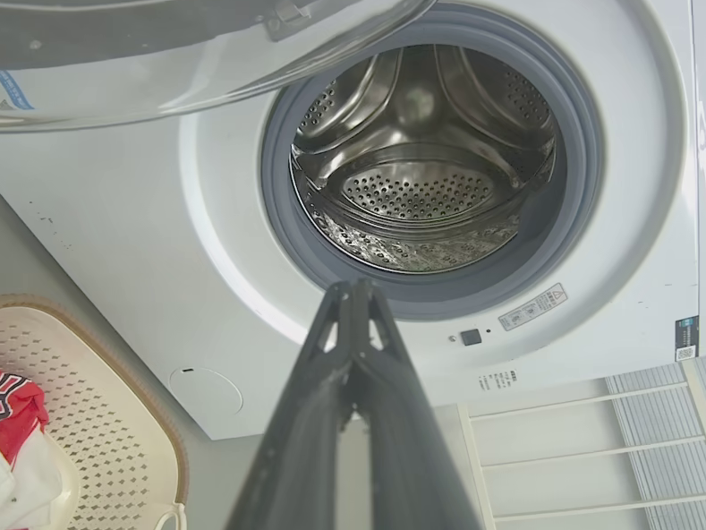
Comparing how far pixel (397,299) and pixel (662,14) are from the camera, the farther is pixel (397,299).
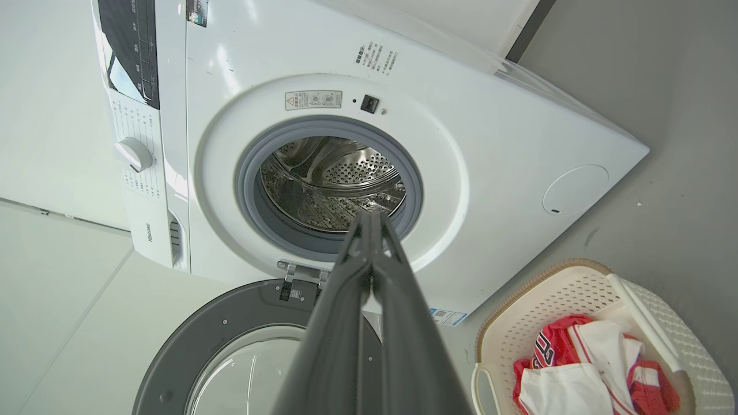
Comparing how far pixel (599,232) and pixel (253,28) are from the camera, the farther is pixel (599,232).
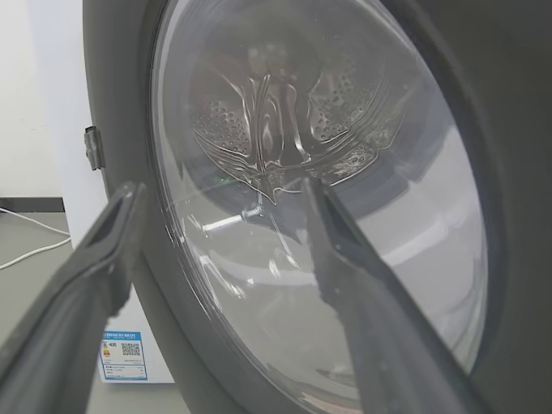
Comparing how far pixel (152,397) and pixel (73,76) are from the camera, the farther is pixel (152,397).
